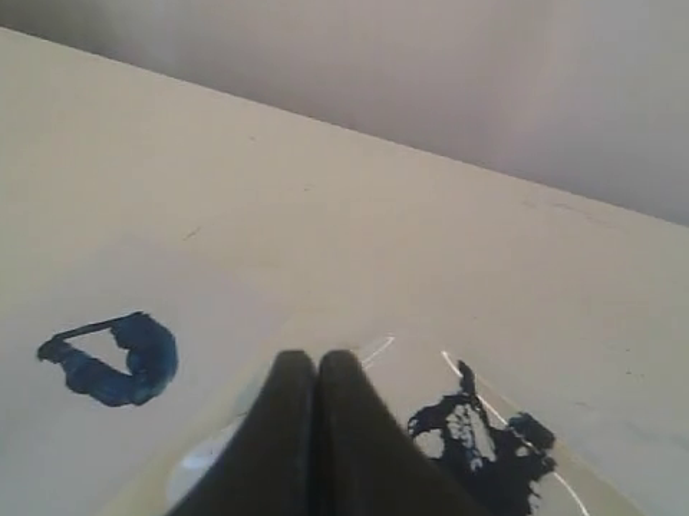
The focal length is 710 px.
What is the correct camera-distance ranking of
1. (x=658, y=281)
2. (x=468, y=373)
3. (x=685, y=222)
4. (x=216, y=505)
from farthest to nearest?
(x=685, y=222), (x=658, y=281), (x=468, y=373), (x=216, y=505)

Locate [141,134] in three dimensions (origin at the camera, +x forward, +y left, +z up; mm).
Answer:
(860, 252, 154)

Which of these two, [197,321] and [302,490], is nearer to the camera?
[302,490]

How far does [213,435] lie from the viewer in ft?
1.683

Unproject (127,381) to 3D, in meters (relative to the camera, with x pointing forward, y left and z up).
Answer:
(0.553, 0.170, -0.097)

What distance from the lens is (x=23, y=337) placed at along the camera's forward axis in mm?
590

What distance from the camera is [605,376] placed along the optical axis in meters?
0.564

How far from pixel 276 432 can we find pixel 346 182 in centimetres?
69.4

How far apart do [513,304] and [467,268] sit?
0.058 meters

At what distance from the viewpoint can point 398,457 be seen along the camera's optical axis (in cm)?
8.5

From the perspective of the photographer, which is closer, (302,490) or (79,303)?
(302,490)

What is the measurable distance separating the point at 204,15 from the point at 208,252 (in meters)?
0.448

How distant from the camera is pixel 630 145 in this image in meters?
0.725

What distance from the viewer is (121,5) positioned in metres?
1.043

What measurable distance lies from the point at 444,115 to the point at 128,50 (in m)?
0.561

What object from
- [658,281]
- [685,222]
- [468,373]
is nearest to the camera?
[468,373]

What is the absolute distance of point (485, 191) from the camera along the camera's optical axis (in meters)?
0.767

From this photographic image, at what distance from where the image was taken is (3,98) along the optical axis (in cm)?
93.8

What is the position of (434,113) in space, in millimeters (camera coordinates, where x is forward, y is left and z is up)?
(836, -106, 171)

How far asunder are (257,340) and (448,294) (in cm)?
17.4

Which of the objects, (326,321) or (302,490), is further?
(326,321)

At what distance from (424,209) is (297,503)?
0.671m

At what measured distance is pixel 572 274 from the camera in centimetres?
65.9
